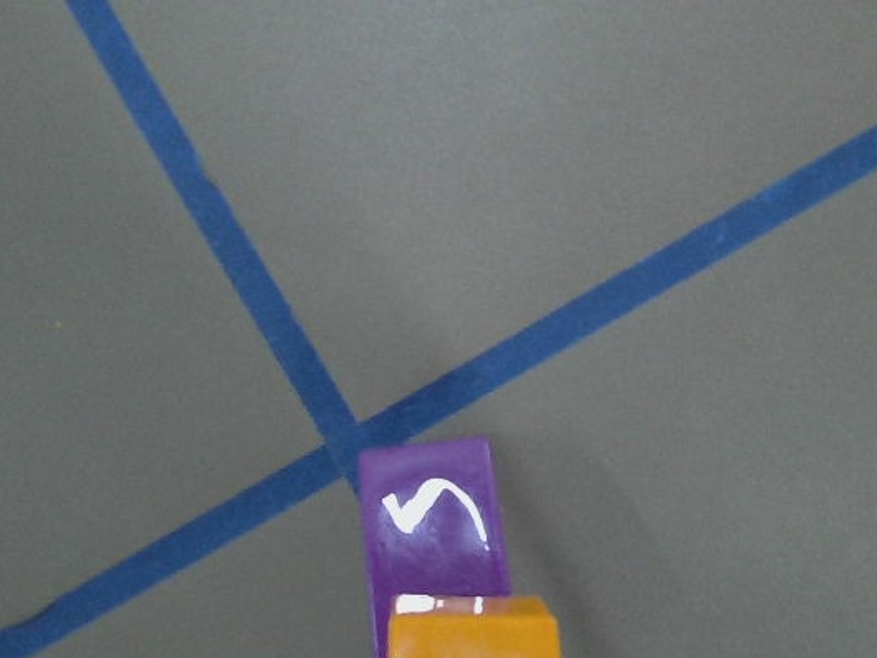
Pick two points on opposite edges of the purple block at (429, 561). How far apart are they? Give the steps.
True size ≈ 3.1 cm
Edges: (368, 568), (505, 554)
Apparent size = √((505 − 368)² + (568 − 554)²) = 138 px
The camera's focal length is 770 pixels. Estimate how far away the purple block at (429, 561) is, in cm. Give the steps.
Depth = focal length × true size / apparent size = 770 × 3.1 / 138 = 17.3 cm
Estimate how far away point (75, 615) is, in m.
0.203
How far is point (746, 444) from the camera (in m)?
0.193
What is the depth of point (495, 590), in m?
0.171
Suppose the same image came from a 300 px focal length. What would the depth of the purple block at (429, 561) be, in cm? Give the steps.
Depth = focal length × true size / apparent size = 300 × 3.1 / 138 = 6.7 cm
